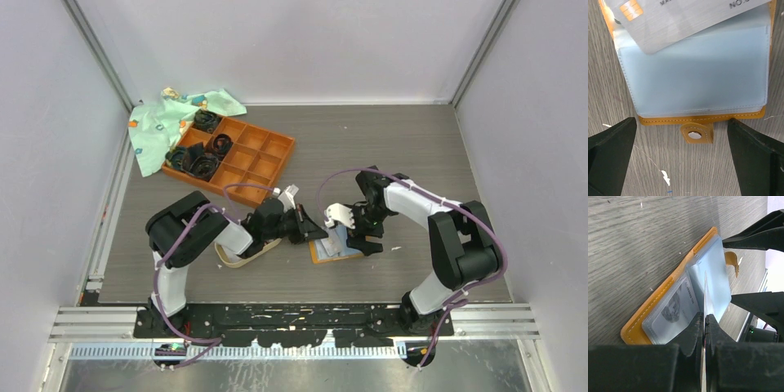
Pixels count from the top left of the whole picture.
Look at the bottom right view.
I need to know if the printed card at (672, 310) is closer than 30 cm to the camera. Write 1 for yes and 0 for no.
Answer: 1
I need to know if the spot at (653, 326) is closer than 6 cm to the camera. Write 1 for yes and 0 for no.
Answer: 0
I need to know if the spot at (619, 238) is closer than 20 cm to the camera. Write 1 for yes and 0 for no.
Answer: 1
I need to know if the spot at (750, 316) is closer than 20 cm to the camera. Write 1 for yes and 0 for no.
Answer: 0
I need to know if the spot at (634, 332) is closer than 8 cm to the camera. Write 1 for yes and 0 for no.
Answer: 0
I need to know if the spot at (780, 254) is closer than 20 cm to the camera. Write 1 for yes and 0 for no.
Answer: 0
